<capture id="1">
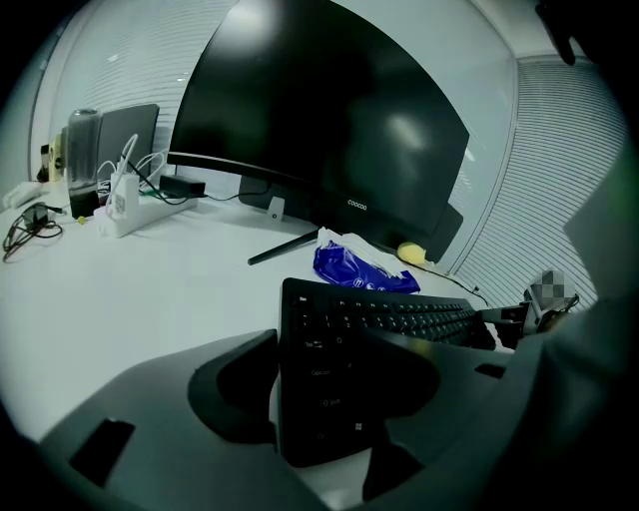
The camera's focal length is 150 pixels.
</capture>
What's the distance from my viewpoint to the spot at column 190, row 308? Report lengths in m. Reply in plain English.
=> It's about 0.111 m away.
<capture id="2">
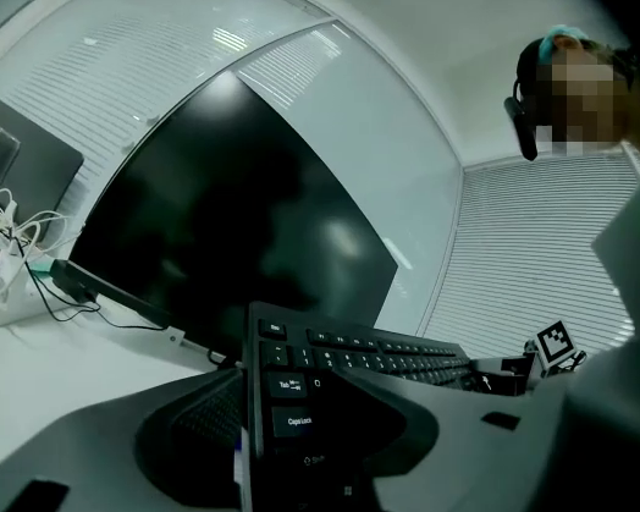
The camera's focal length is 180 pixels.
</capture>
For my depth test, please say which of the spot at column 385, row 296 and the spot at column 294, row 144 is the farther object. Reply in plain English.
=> Farther: the spot at column 385, row 296
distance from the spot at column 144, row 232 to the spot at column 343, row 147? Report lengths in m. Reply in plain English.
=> The distance is about 0.642 m.
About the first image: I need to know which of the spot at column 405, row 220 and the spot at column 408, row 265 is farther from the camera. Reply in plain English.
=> It would be the spot at column 408, row 265.
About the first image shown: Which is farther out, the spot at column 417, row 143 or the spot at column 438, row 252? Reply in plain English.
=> The spot at column 438, row 252 is further away.
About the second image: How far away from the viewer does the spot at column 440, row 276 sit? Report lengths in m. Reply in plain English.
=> Around 0.905 m.
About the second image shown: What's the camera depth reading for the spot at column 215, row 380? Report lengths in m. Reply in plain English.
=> The camera is 0.059 m from the spot at column 215, row 380.
